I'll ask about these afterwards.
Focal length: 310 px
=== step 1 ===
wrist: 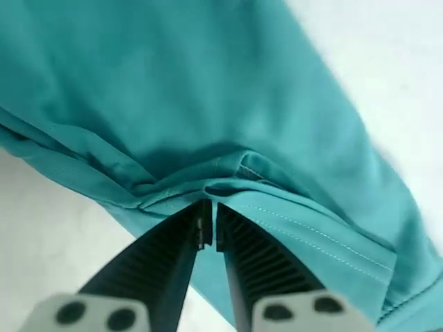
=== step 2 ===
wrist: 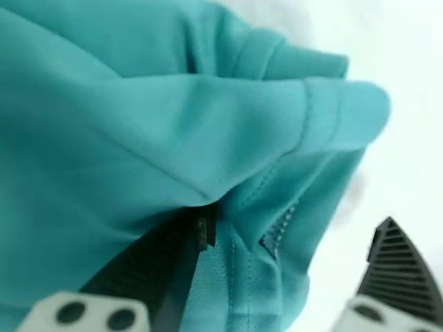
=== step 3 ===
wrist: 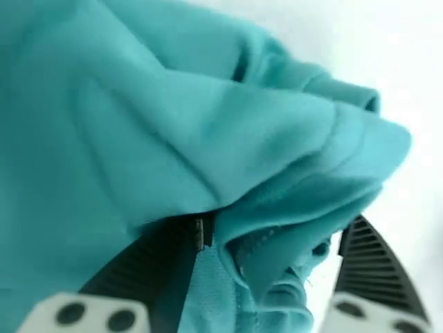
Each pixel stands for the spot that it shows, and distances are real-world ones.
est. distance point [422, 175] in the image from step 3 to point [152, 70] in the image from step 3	4.2 inches.
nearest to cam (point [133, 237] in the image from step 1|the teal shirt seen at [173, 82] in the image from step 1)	The teal shirt seen at [173, 82] in the image from step 1.
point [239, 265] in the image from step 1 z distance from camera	3.7 inches.
